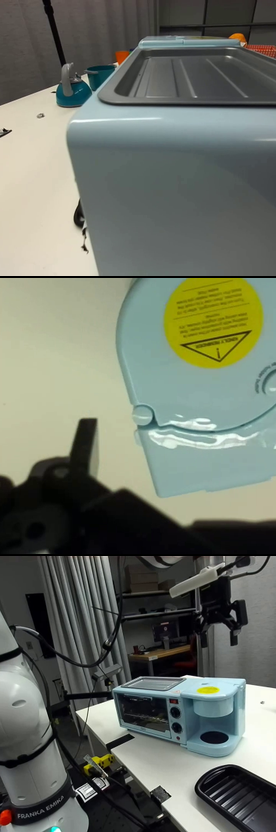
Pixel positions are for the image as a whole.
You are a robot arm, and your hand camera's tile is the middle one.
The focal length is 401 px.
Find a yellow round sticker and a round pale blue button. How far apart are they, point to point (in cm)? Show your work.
Yellow round sticker: at (213, 320), depth ≈ 26.3 cm
Round pale blue button: at (274, 382), depth ≈ 27.2 cm
Offset in the image plane ≈ 6.0 cm
Depth offset = 27.2 − 26.3 = 0.9 cm
Total distance = √(offset in the image plane² + depth offset²) = √(6.0² + 0.9²) = 6.1 cm
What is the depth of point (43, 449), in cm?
53.9
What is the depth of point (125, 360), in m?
0.277
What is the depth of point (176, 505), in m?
0.563
